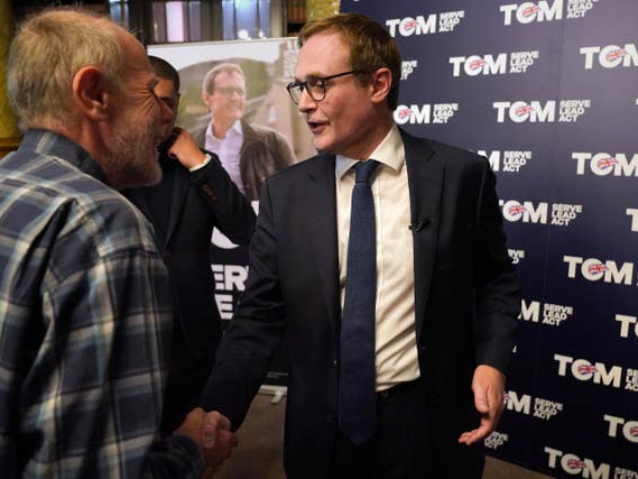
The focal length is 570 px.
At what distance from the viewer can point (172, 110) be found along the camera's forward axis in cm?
190

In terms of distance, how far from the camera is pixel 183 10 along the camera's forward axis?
5418 millimetres

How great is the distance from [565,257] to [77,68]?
213cm

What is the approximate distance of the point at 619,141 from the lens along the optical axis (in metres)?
2.25

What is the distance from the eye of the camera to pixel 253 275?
154 centimetres

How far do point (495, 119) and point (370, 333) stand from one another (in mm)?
1509

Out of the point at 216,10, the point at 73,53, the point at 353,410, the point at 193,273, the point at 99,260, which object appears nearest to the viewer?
the point at 99,260

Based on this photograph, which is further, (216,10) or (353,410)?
(216,10)

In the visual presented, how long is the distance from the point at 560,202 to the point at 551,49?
0.64 m

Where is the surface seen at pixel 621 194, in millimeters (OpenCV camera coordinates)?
(1220, -181, 2268)

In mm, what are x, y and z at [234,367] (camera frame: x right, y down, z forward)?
(-209, 317, 1405)

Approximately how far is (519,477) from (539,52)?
6.19 feet

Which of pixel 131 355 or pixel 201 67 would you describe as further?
pixel 201 67

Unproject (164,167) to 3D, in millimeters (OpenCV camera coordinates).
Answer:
(-544, -252, 1994)

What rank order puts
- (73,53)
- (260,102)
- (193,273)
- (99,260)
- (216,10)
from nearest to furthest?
(99,260), (73,53), (193,273), (260,102), (216,10)

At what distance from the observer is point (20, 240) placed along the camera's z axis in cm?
75

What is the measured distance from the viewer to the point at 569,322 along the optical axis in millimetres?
2453

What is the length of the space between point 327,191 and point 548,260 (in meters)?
1.40

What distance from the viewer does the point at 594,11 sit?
222 centimetres

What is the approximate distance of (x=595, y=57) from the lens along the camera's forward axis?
88.7 inches

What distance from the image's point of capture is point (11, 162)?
85 cm

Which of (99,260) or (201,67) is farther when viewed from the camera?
(201,67)

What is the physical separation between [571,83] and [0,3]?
14.9ft
